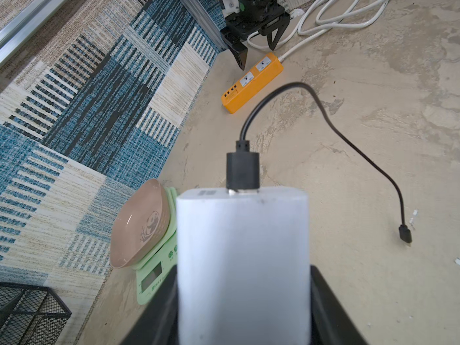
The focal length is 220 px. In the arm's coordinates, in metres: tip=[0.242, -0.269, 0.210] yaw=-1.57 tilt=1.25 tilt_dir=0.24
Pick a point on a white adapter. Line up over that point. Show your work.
White adapter: pixel (242, 268)
Where the gripper would land: (247, 277)
Offset right in the picture ≈ 0.014 m (as if seen from straight overhead; perspective puts the point's pixel left of the landing spot)
Offset up in the picture ≈ -0.003 m
Picture right, in the arm's axes = (cos(yaw), sin(yaw)) = (cos(-1.57), sin(-1.57)) = (0.001, -1.000)
Picture up, in the arm's axes = (-sin(yaw), cos(yaw)) = (1.000, 0.001)
Move = offset right * picture right + offset up * picture up = 0.014 * (0.001, -1.000) + (-0.003) * (1.000, 0.001) = (-0.003, -0.014) m
New position = tip + move = (0.242, -0.269) + (-0.003, -0.014) = (0.239, -0.283) m
Distance to move = sqrt((-0.003)^2 + (-0.014)^2) = 0.014 m
Already lined up (within 0.02 m)? 0.014 < 0.02, so yes
